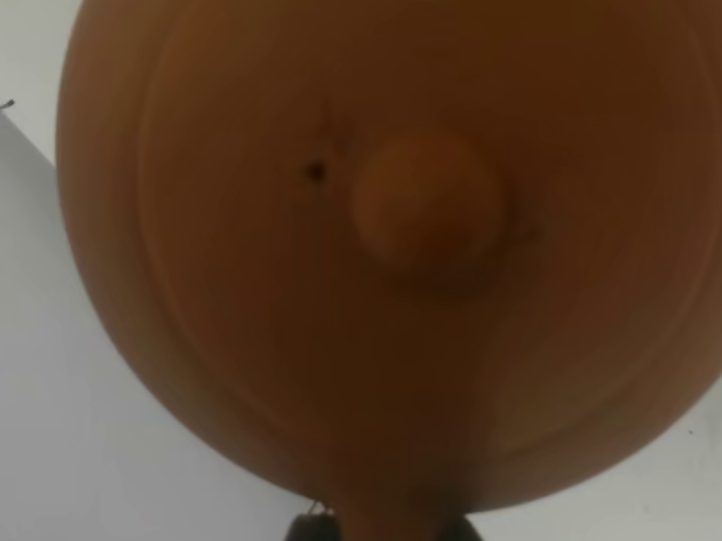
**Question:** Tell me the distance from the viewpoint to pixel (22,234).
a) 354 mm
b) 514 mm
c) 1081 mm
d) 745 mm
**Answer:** a) 354 mm

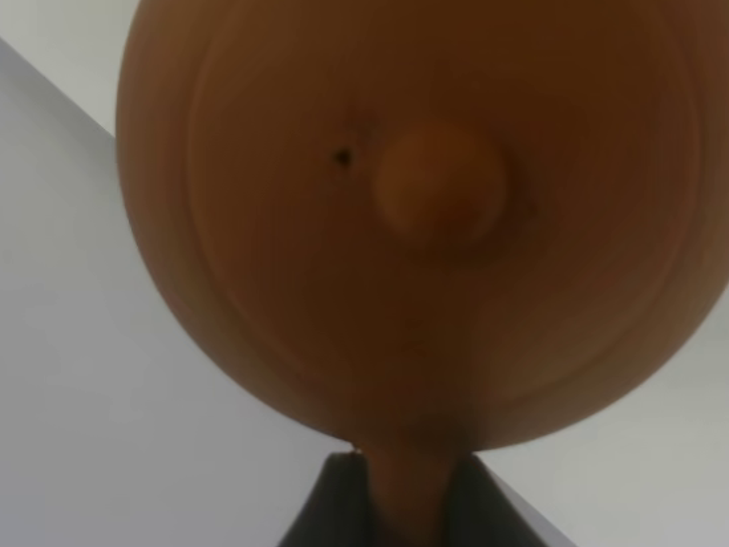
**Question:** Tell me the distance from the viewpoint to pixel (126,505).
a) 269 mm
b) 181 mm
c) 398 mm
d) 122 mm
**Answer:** c) 398 mm

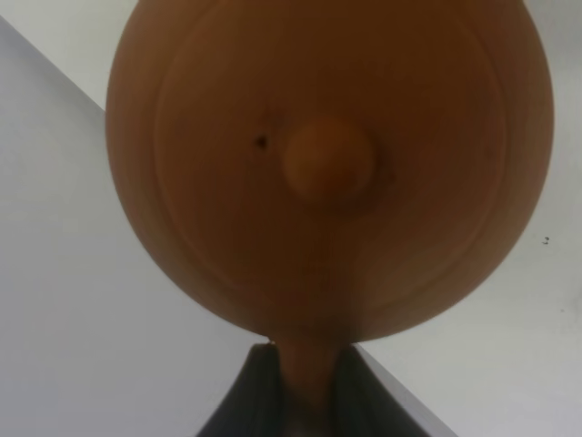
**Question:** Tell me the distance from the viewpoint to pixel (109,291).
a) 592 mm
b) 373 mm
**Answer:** b) 373 mm

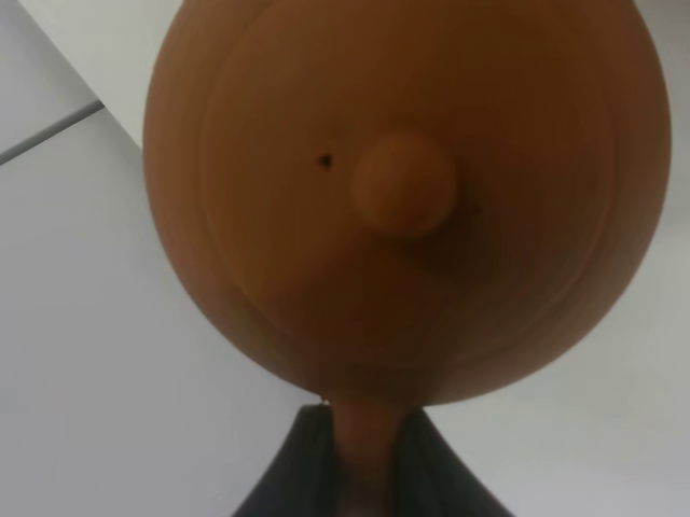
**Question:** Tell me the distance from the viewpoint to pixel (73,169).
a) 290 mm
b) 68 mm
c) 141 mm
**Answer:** a) 290 mm

